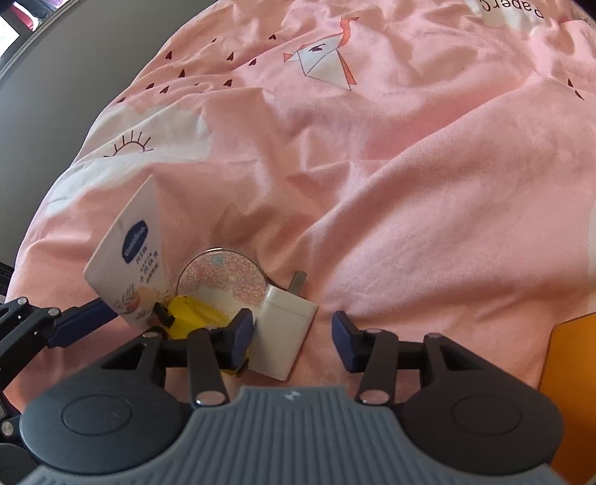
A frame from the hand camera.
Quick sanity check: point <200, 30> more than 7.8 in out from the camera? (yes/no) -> yes
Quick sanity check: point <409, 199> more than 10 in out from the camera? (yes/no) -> no
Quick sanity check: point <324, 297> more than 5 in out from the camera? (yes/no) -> yes
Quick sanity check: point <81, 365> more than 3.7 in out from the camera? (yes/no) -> yes
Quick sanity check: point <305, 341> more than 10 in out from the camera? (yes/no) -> no
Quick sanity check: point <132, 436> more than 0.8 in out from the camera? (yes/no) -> yes
